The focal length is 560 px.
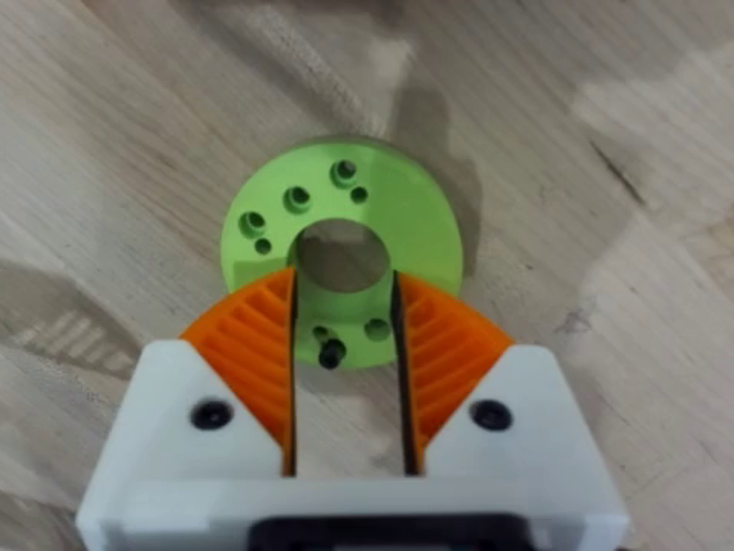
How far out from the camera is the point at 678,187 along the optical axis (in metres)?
0.200

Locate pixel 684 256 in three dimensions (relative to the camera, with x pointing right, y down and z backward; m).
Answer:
(0.115, -0.007, -0.209)

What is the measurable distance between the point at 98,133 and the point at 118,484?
0.477ft

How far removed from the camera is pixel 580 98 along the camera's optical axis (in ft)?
0.624

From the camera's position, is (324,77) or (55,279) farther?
(55,279)

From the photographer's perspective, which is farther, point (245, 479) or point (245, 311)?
point (245, 311)

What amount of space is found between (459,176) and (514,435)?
10.5 centimetres

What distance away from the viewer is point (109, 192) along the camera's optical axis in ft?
0.711

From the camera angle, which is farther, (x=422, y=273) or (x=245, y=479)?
(x=422, y=273)

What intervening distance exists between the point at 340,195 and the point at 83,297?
130 millimetres

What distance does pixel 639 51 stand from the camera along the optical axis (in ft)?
0.601

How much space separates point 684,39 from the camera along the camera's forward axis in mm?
181

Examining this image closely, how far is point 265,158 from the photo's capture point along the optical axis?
0.206 metres

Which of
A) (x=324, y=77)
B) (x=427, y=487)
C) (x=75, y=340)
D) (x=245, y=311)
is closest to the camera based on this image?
(x=427, y=487)

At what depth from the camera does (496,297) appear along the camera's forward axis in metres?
0.222

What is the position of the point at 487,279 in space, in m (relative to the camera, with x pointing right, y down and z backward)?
(0.046, 0.001, -0.219)

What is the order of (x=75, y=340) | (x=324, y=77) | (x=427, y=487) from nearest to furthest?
1. (x=427, y=487)
2. (x=324, y=77)
3. (x=75, y=340)

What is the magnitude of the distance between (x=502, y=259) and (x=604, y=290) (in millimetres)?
40

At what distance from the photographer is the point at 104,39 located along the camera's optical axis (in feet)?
0.635

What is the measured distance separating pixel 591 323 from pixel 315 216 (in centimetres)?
11.6

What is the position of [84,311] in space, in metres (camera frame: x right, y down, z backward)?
(-0.124, 0.016, -0.240)

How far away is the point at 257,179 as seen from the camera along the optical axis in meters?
0.189

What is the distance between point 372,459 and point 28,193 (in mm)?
188
